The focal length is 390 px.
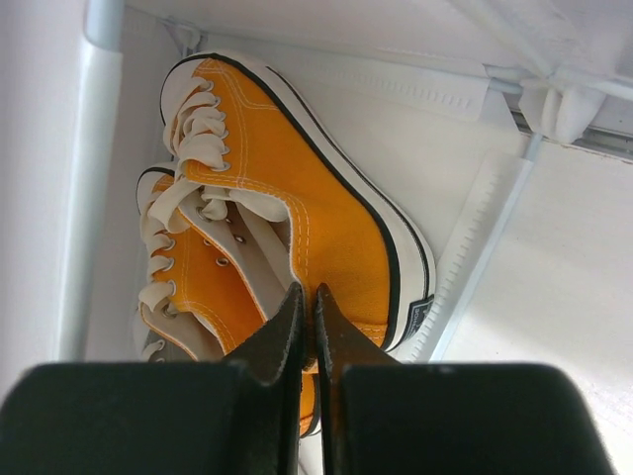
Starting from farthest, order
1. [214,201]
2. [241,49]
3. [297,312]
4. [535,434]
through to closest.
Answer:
[241,49]
[214,201]
[297,312]
[535,434]

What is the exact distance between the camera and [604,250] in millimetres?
130

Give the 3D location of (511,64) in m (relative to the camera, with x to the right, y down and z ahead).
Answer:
(0.068, -0.060, 0.132)

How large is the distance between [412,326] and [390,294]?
0.02 metres

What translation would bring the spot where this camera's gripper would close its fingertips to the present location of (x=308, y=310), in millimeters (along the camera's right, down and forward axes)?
(0, 0, -35)

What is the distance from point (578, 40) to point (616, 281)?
8.2 centimetres

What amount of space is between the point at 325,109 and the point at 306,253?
0.11 meters

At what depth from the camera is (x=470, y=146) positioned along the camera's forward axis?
0.522 feet

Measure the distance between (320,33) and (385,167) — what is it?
3.07 inches

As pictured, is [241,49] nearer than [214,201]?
No

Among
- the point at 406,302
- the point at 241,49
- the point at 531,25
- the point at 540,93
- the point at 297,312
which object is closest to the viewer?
the point at 531,25

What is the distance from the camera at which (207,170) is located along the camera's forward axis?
181 millimetres

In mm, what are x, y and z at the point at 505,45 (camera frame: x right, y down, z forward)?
(47, -48, 95)

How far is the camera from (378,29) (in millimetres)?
150

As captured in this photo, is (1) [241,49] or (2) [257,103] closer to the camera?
(2) [257,103]

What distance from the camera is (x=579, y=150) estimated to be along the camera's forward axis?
5.28 inches

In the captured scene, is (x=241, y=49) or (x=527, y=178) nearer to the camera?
(x=527, y=178)

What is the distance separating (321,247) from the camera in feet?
0.50

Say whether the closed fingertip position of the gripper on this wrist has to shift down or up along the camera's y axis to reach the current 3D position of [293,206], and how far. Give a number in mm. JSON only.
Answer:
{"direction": "up", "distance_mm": 34}

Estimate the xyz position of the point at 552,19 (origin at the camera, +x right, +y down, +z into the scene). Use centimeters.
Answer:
(5.1, -4.7, 8.1)

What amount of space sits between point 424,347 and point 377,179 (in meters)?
0.08

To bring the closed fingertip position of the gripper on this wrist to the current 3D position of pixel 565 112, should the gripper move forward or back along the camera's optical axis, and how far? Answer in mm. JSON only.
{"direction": "back", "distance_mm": 24}

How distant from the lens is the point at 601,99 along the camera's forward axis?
0.409ft

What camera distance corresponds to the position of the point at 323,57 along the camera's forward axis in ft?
0.72

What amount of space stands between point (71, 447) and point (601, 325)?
0.16 m

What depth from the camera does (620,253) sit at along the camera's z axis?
127mm

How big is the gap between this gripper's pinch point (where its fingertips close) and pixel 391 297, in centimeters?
3.3
